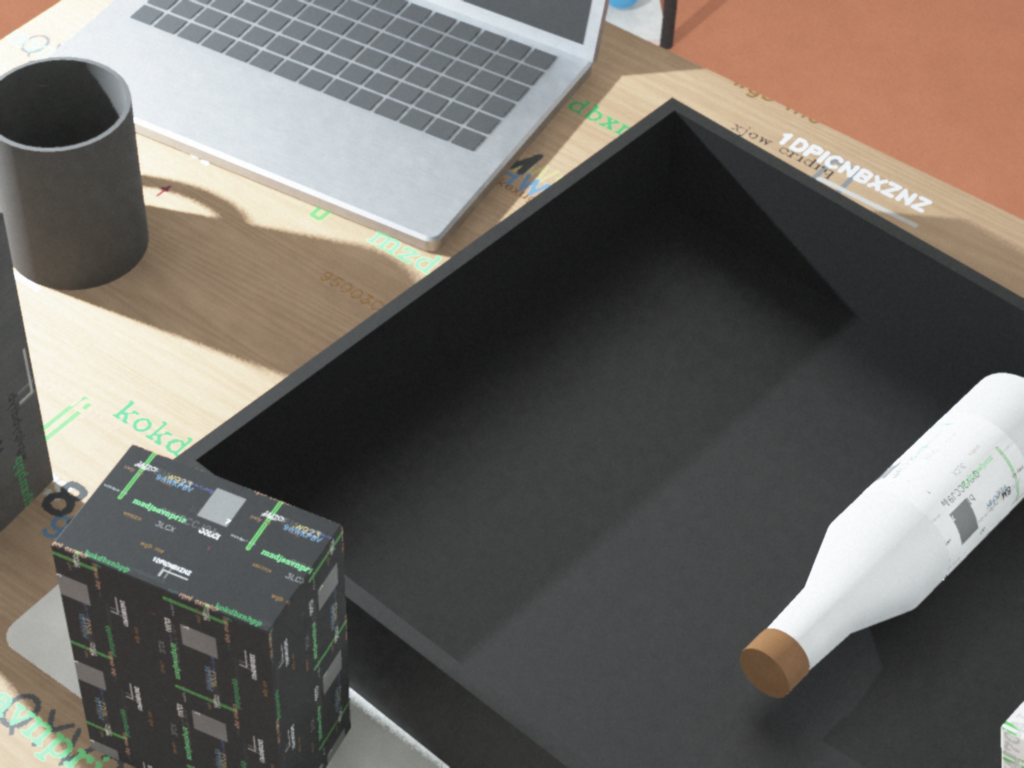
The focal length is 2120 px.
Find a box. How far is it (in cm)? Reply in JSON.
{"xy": [204, 621], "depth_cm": 90.8}
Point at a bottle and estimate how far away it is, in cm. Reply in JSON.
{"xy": [902, 533], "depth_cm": 106.6}
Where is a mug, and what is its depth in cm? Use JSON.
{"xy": [74, 188], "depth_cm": 119.8}
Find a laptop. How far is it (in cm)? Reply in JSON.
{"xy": [352, 93], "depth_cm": 136.8}
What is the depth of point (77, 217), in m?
1.214
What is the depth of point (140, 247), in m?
1.268
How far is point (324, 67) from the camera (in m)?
1.384
